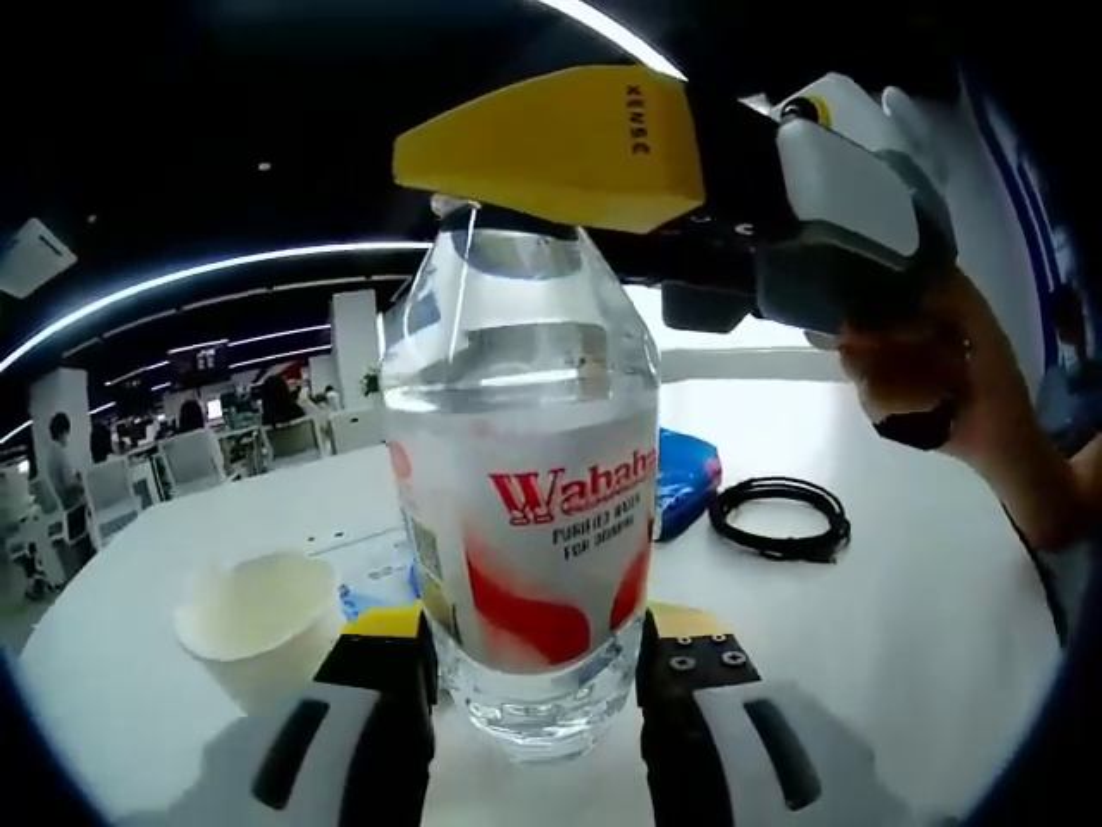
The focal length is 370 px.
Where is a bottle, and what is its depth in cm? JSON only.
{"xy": [519, 379], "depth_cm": 6.1}
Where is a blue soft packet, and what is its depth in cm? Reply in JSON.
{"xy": [691, 469], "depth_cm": 28.4}
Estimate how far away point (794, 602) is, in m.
0.15
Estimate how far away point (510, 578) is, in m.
0.07
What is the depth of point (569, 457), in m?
0.06
